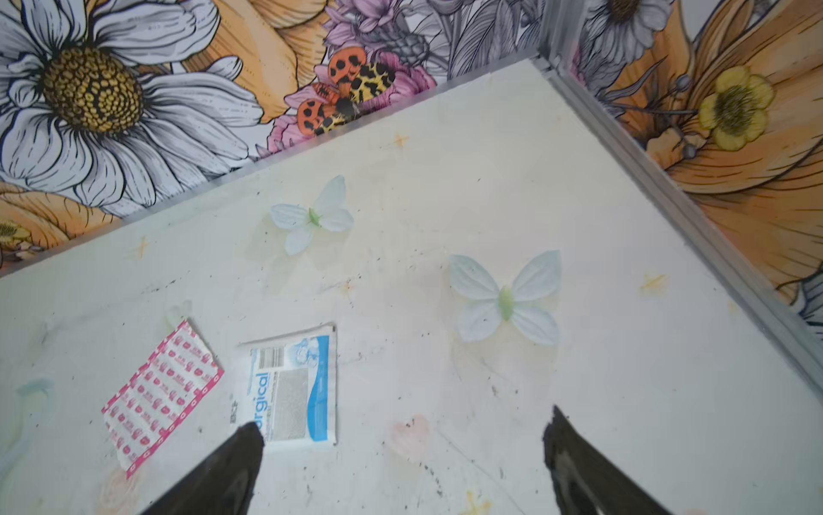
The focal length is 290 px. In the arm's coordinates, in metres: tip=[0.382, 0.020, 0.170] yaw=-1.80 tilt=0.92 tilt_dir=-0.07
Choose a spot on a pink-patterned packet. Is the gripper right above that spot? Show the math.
Pink-patterned packet: pixel (167, 387)
Where the gripper would land: (442, 424)
Gap right in the picture ≈ -0.282 m
Gap up in the picture ≈ 0.034 m
Picture right, in the arm's axes = (cos(yaw), sin(yaw)) = (cos(-1.80), sin(-1.80)) = (-0.227, -0.974)
Picture up, in the arm's axes = (-sin(yaw), cos(yaw)) = (0.974, -0.227)
Move = gap right · picture right + gap up · picture up = -0.282 · (-0.227, -0.974) + 0.034 · (0.974, -0.227) = (0.097, 0.267) m
New position = tip + move = (0.382, 0.020) + (0.097, 0.267) = (0.479, 0.287) m
Distance to move = √(0.097² + 0.267²) = 0.284 m
Lined up (within 0.02 m)? 0.284 ≥ 0.02, so no
